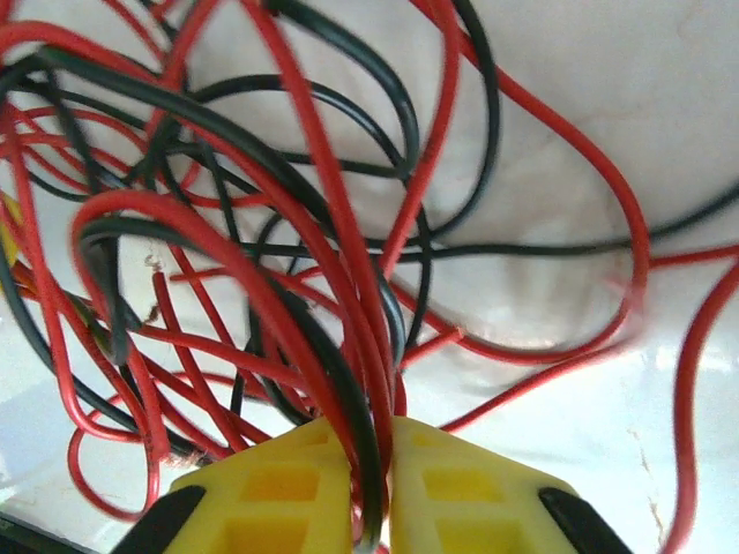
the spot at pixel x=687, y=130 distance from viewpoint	0.10 m
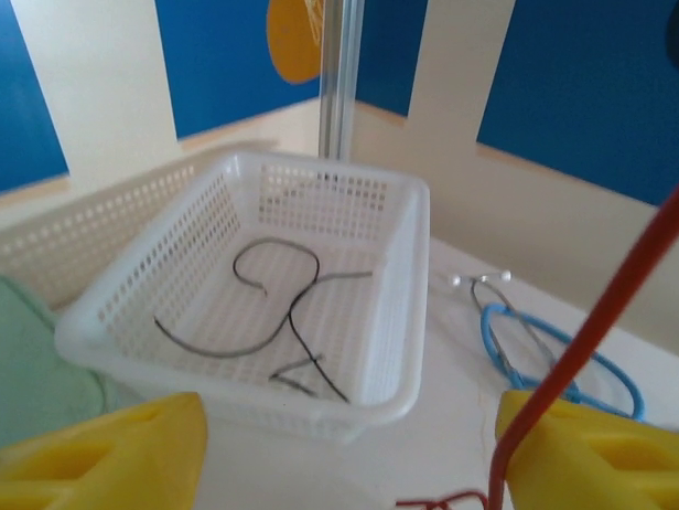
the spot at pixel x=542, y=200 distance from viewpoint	0.56 m
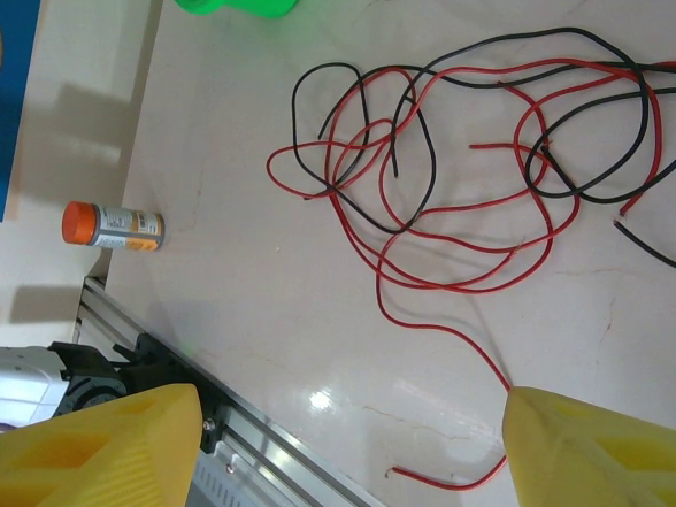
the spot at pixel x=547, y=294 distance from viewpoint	0.29 m
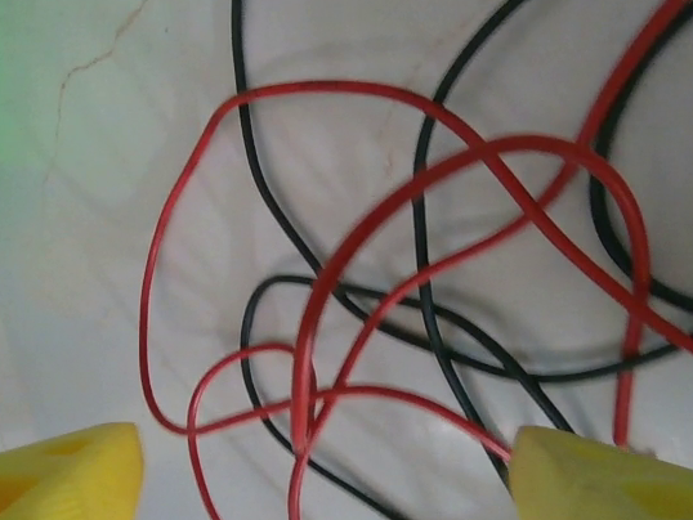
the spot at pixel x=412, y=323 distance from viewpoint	0.15 m
